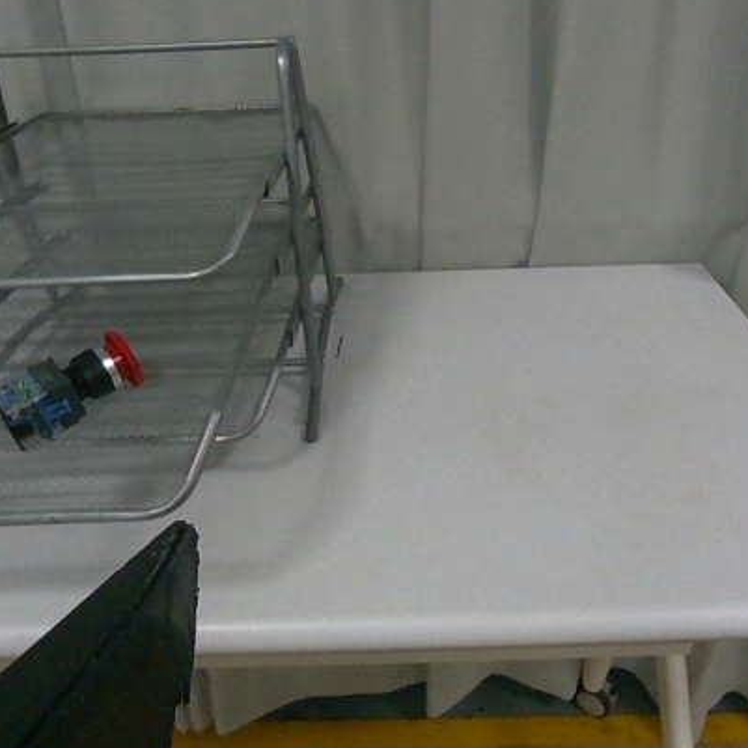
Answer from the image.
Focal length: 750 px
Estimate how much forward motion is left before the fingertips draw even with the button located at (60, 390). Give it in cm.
31.0 cm forward.
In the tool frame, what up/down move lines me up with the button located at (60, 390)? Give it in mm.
The gripper should go 178 mm down.
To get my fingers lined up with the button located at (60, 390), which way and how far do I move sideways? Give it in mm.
Should be 227 mm to the left.
